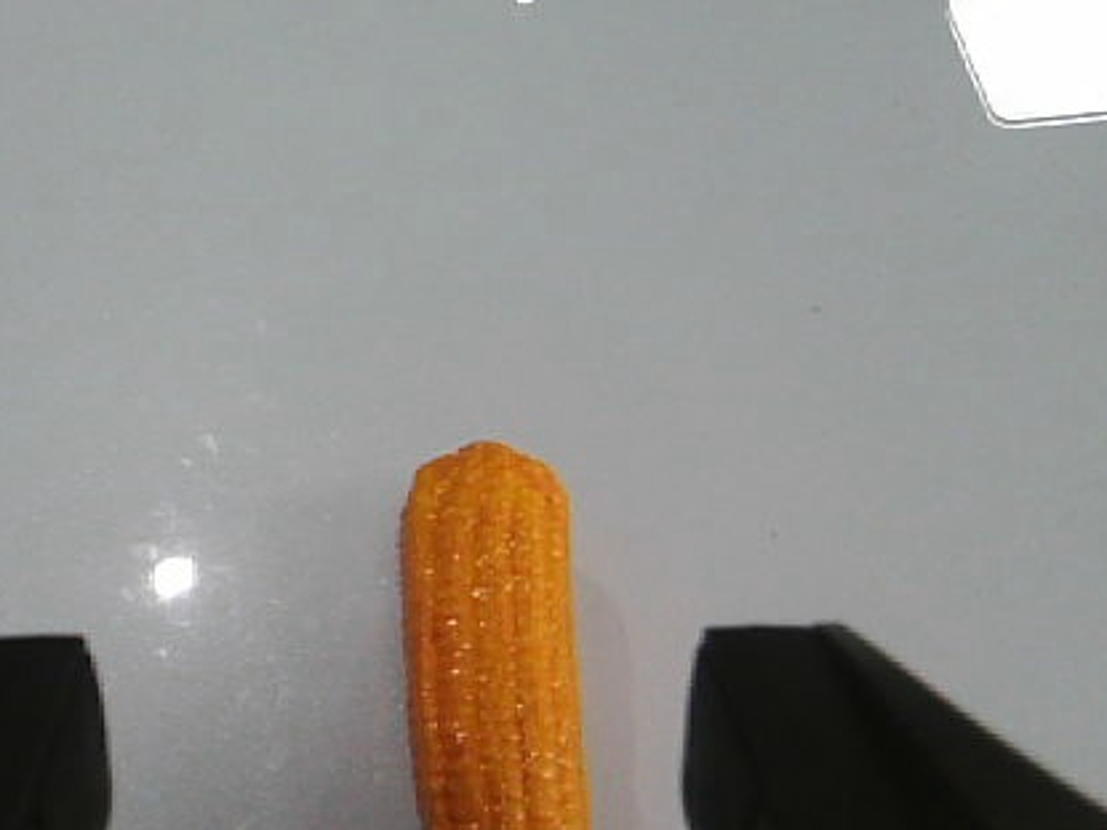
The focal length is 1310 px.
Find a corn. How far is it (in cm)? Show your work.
Location: (489, 607)
Edge pixels: (412, 730), (580, 719)
Size in pixels = sqrt((580 - 412)^2 + (730 - 719)^2) = 168 px
Physical size: about 4.0 cm
Depth = focal length * physical size / size in pixels = 1310 * 4.0 / 168 = 31.2 cm
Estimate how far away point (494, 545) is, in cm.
33.4
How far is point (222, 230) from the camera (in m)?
0.480
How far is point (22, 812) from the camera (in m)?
0.090
